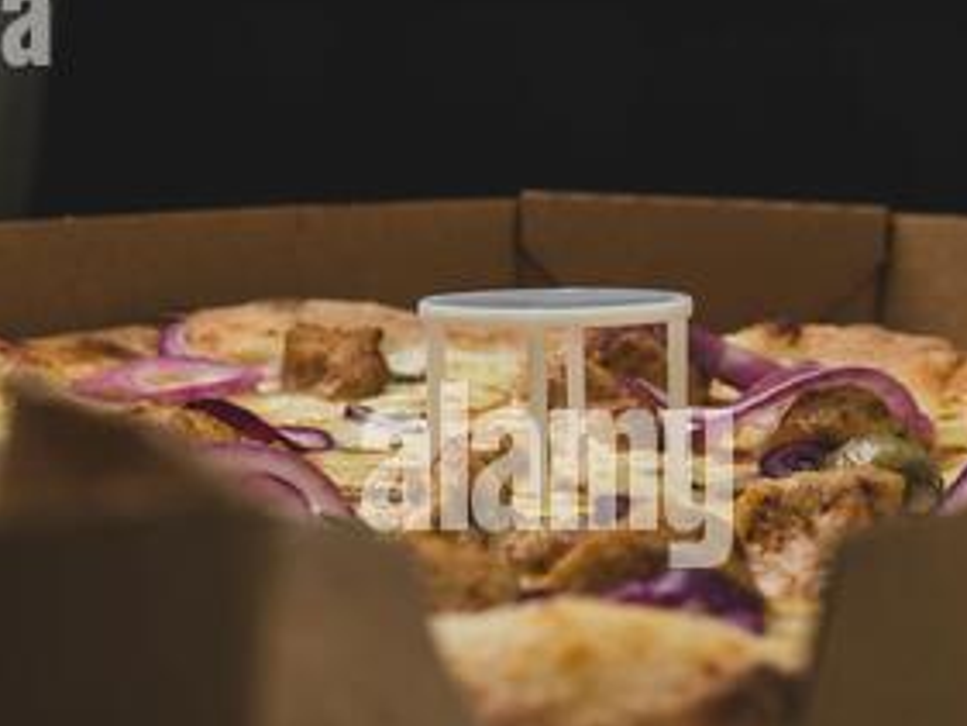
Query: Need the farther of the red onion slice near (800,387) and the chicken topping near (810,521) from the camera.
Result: red onion slice
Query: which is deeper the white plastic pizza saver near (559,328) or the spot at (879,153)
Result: spot at (879,153)
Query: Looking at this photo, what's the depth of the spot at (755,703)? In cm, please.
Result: 46.4
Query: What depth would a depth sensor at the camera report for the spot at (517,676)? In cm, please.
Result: 46.9
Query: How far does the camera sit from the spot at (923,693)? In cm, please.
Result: 42.8
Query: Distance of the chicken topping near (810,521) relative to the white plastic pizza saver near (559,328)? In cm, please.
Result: 11.8
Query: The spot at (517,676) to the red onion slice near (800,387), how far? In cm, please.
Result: 24.4
